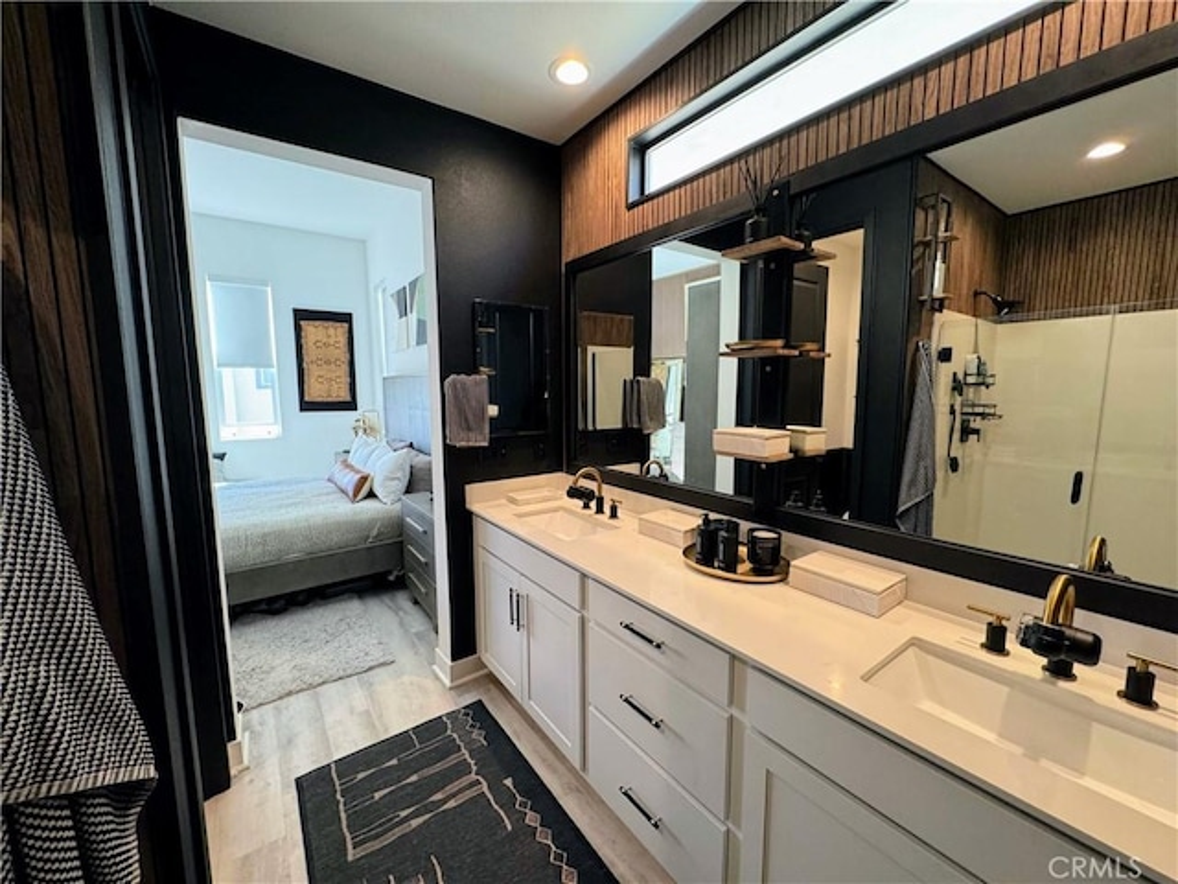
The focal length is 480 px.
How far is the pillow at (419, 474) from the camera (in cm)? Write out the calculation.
Edge pixels: (425, 453), (418, 493)
Real span ~ 29.6 cm
Apparent span = sqrt((425 - 418)**2 + (493 - 453)**2) = 41 px
Distance from the camera = focal length * real span / apparent span = 480 * 29.6 / 41 = 346.5 cm
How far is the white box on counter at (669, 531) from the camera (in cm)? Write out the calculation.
Edge pixels: (638, 518), (695, 537)
Real span ~ 22.9 cm
Apparent span = sqrt((695 - 638)**2 + (537 - 518)**2) = 60 px
Distance from the camera = focal length * real span / apparent span = 480 * 22.9 / 60 = 183.2 cm
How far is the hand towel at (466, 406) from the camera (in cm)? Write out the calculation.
Edge pixels: (464, 374), (467, 447)
Real span ~ 33.5 cm
Apparent span = sqrt((467 - 464)**2 + (447 - 374)**2) = 73 px
Distance from the camera = focal length * real span / apparent span = 480 * 33.5 / 73 = 220.3 cm
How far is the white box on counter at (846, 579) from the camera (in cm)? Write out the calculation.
Edge pixels: (789, 566), (904, 600)
Real span ~ 32.5 cm
Apparent span = sqrt((904 - 789)**2 + (600 - 566)**2) = 120 px
Distance from the camera = focal length * real span / apparent span = 480 * 32.5 / 120 = 130.0 cm
